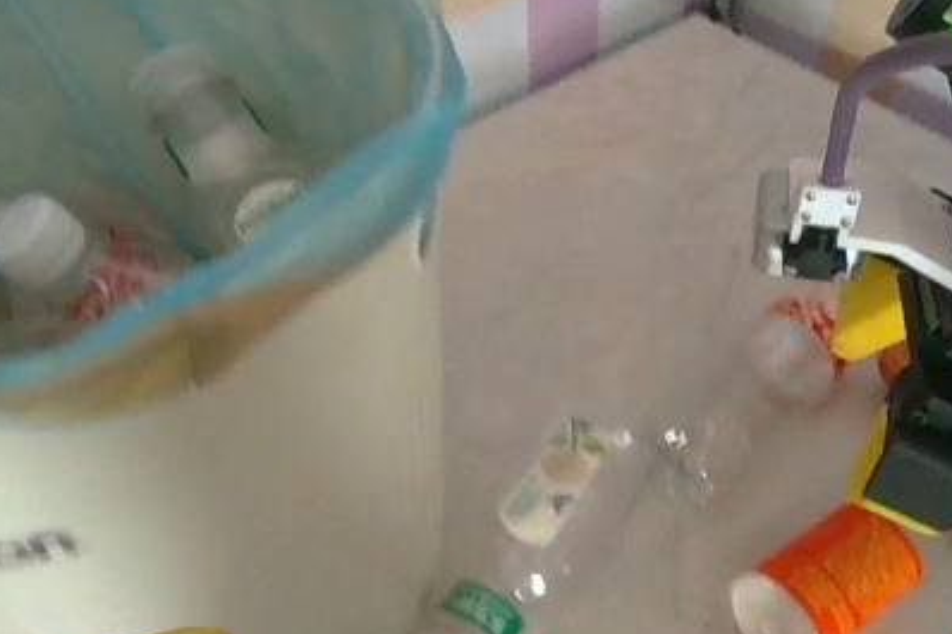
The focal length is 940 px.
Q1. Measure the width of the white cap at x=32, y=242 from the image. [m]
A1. 0.033 metres

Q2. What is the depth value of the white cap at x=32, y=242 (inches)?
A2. 13.5 inches

